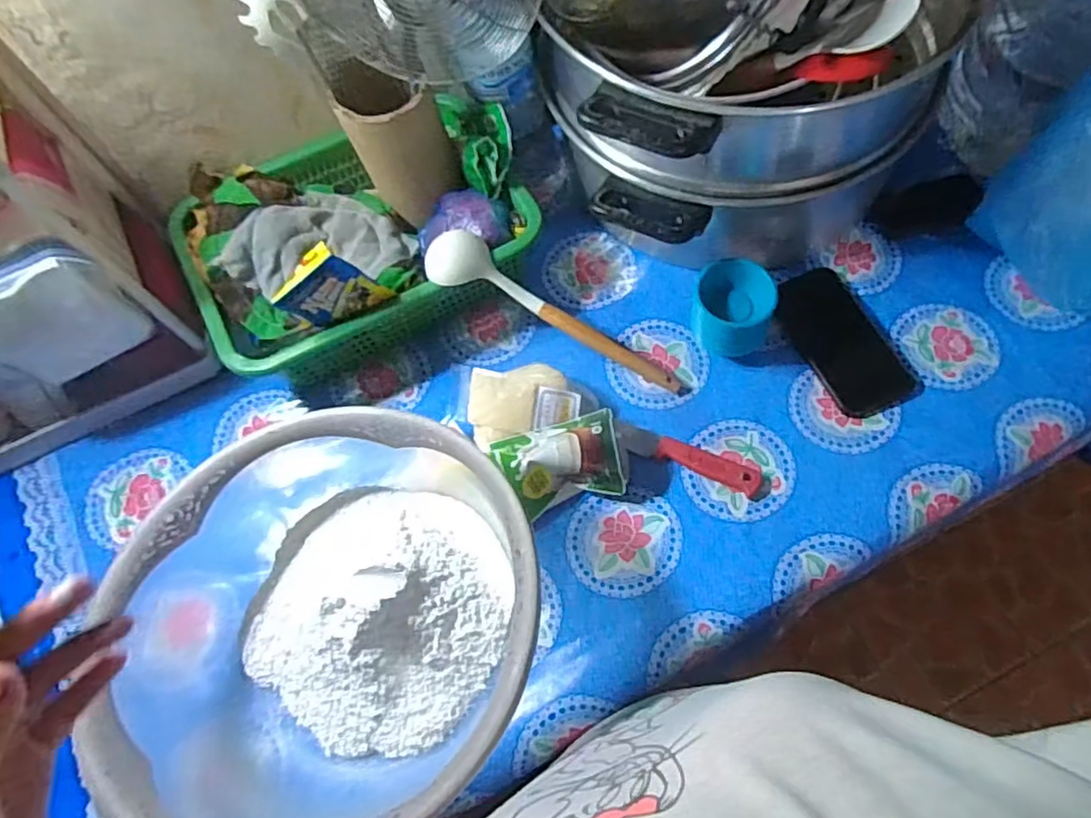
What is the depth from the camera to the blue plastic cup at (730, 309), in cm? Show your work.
Opposite edges: (735, 259), (735, 359)
True size parallel to the image plane ≈ 9.6 cm
Size in the image = 359 − 259 = 100 px
Focal length ≈ 640 px
Depth = focal length × true size / size in the image = 640 × 9.6 / 100 = 61.4 cm
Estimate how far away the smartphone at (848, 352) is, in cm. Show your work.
Opposite edges: (790, 277), (891, 408)
True size parallel to the image plane ≈ 16.1 cm
Size in the image = √((891 − 790)² + (408 − 277)²) = 165 px
Depth = focal length × true size / size in the image = 640 × 16.1 / 165 = 62.4 cm
